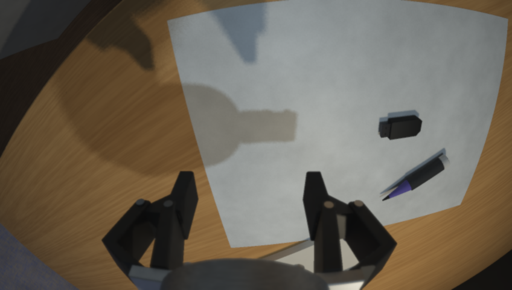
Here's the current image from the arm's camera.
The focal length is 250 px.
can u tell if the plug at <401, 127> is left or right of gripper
Right.
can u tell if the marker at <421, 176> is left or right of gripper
Right.
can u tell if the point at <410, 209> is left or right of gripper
Right.
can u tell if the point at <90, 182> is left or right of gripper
Left.
